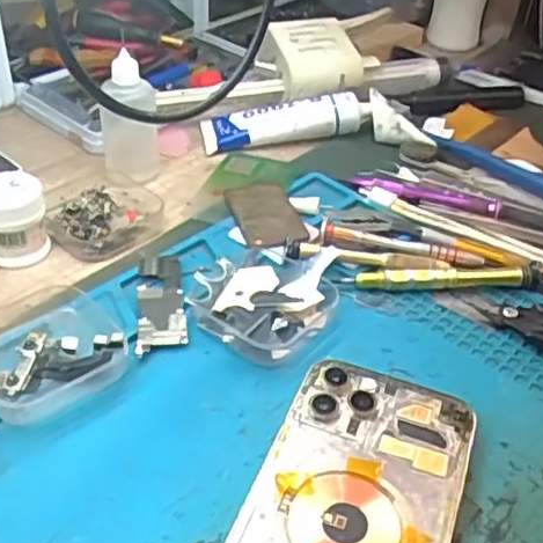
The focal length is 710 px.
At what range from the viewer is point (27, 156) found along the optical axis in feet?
1.607

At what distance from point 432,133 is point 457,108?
0.057 metres

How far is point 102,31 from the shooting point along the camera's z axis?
0.580 metres

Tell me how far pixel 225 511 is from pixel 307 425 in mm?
50

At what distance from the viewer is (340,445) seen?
30.2 centimetres

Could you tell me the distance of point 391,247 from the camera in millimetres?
406

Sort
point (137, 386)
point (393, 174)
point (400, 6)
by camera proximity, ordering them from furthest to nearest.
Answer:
point (400, 6)
point (393, 174)
point (137, 386)

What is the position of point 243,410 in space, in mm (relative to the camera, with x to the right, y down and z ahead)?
(-12, 62, 322)

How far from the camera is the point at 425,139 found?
1.653ft

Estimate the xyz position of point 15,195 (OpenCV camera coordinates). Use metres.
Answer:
(-0.136, -0.041, 0.382)

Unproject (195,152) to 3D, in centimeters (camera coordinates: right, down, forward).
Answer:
(-5.4, -8.4, 50.3)

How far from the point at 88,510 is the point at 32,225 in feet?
0.548

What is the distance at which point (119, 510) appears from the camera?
282mm

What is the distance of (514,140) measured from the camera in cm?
50.8

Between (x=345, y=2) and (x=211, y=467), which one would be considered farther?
(x=345, y=2)

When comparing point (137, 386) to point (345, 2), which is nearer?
point (137, 386)

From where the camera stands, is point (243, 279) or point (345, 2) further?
point (345, 2)

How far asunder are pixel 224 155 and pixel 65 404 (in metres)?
0.242

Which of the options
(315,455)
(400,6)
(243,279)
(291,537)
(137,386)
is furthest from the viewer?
(400,6)

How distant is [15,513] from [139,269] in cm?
14.7

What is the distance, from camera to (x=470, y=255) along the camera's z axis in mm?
407

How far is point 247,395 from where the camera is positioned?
0.329 meters

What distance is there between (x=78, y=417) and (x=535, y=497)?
0.195m
